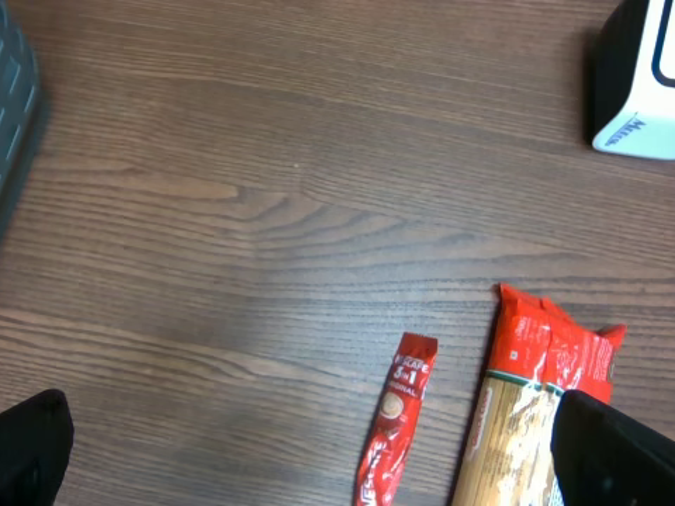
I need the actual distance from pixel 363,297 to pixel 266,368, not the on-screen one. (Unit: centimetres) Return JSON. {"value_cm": 8.8}
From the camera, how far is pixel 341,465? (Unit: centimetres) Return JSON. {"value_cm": 31.5}
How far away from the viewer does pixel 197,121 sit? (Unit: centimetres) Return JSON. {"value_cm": 35.8}
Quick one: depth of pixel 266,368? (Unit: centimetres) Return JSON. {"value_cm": 32.3}
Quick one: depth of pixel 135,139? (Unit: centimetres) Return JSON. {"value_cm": 34.8}
